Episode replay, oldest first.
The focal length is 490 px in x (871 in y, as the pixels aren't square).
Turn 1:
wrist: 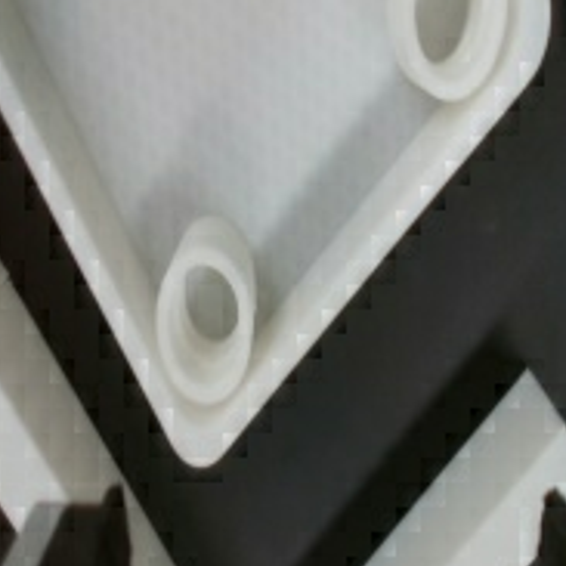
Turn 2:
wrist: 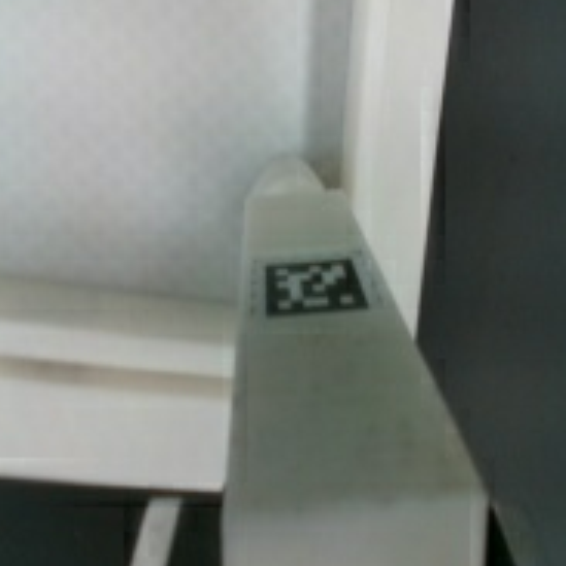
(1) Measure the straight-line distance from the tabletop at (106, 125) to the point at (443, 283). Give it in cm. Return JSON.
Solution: {"result_cm": 13.7}
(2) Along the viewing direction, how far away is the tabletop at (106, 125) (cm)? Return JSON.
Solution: {"result_cm": 18.0}
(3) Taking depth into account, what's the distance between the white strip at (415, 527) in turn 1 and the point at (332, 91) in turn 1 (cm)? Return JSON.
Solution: {"result_cm": 11.0}
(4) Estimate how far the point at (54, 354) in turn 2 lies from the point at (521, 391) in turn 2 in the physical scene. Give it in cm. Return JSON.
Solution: {"result_cm": 18.9}
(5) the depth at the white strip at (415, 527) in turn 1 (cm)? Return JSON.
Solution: {"result_cm": 20.8}
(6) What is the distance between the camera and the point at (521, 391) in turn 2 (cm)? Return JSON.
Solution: {"result_cm": 21.4}
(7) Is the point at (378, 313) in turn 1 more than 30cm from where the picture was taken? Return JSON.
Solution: {"result": false}
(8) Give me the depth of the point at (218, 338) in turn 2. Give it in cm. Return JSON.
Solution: {"result_cm": 17.8}
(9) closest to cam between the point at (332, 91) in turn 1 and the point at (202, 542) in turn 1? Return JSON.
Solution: {"result": "point at (332, 91) in turn 1"}
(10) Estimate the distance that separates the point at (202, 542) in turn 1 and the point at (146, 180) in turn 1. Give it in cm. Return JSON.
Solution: {"result_cm": 9.3}
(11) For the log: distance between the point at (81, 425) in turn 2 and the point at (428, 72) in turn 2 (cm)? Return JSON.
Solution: {"result_cm": 13.7}
